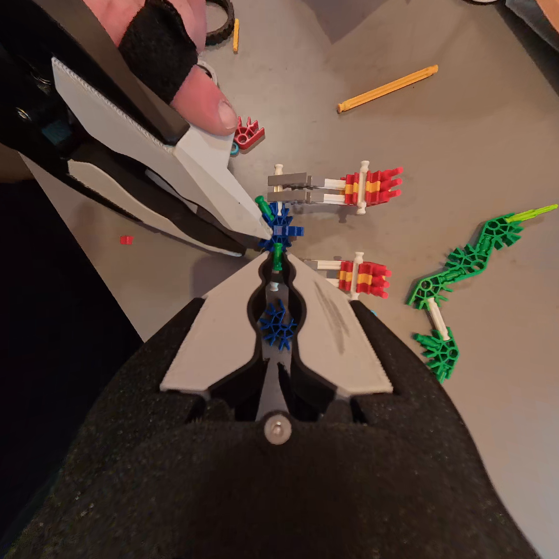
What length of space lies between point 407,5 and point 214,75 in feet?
0.57

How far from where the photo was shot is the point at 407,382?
66mm

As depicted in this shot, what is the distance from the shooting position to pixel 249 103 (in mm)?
193

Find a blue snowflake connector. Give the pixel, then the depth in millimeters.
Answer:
(284, 231), 151 millimeters

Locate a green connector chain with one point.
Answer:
(472, 260)

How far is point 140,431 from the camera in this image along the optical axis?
54mm

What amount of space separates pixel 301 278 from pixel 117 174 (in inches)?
4.27

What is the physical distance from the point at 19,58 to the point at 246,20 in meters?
0.19

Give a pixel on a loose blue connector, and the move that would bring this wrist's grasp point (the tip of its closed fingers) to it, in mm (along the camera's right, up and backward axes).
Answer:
(277, 329), offset (-2, -53, -25)

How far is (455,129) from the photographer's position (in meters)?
0.19

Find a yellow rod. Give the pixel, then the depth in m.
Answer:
(387, 87), 0.188 m

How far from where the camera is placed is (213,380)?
0.214ft

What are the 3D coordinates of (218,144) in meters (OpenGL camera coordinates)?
(-0.030, 0.067, -0.116)

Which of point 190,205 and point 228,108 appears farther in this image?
point 190,205

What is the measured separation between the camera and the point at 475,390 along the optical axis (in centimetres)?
17.7

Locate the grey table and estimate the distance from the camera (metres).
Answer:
[423,151], 0.190 metres

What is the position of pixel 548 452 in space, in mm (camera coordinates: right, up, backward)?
(199, -128, -174)

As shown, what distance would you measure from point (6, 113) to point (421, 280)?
243 mm

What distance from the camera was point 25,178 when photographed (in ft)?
0.90

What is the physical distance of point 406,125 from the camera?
192mm

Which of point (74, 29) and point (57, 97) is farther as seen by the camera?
point (57, 97)

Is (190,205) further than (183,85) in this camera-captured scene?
Yes

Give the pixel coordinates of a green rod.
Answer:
[277,260]
